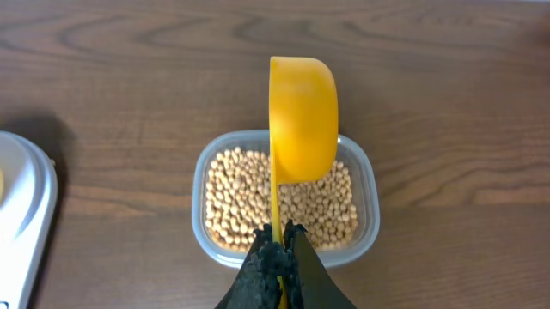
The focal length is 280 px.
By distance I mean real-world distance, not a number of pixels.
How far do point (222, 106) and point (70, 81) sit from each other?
7.65 inches

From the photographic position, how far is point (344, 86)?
380 millimetres

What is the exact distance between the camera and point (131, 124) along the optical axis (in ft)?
1.094

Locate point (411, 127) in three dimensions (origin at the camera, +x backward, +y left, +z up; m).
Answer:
(-0.363, -0.181, 0.033)

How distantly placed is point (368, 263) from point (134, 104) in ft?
1.079

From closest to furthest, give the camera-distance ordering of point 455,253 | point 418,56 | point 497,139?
point 455,253
point 497,139
point 418,56

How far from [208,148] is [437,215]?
0.879 feet

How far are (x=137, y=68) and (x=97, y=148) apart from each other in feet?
0.389

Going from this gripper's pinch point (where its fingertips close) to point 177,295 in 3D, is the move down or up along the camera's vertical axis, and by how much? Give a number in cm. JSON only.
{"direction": "down", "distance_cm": 10.3}

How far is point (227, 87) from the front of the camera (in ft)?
1.195

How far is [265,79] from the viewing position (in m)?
0.374

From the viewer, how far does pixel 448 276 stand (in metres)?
0.293

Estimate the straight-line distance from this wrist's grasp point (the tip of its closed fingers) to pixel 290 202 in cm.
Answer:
17.3

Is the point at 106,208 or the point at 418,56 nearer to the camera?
the point at 106,208

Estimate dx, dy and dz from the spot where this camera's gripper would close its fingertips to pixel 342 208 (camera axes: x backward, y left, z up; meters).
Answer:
(-0.171, -0.067, -0.018)

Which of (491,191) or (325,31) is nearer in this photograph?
(491,191)

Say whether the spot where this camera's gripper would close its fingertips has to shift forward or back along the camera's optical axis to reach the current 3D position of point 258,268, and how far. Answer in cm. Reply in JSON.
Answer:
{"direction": "back", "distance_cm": 2.1}

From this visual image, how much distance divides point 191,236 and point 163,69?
0.222 m

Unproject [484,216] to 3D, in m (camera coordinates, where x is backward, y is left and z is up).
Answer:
(-0.322, -0.247, -0.075)

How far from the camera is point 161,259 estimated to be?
0.913 ft

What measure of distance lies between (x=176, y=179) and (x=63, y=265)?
0.133 m

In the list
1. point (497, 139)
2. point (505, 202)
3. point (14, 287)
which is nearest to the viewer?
point (14, 287)

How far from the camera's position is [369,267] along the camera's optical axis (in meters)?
0.290

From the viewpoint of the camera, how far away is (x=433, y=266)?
0.969 feet

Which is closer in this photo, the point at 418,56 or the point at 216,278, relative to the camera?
the point at 216,278

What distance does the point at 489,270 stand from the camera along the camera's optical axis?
298 mm

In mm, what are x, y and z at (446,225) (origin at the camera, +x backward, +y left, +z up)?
(-314, -198, -82)
